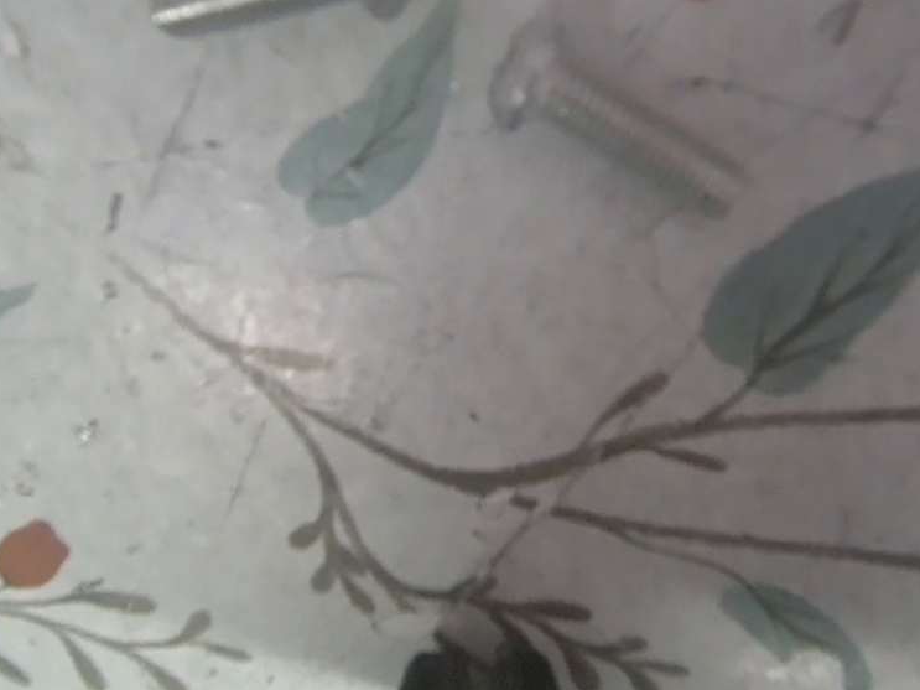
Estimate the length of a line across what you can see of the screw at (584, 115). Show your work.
Physical size ≈ 2.0 cm
Opposite edges: (506, 53), (679, 192)
Apparent size = √((679 - 506)² + (192 - 53)²) = 222 px
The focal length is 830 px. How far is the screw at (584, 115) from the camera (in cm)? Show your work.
Distance from the camera = focal length · physical size / apparent size = 830 · 2.0 / 222 = 7.5 cm
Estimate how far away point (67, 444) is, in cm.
9.9
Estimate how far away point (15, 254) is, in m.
0.09
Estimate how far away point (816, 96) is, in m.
0.08
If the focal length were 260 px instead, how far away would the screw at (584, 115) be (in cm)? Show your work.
Distance from the camera = focal length · physical size / apparent size = 260 · 2.0 / 222 = 2.3 cm
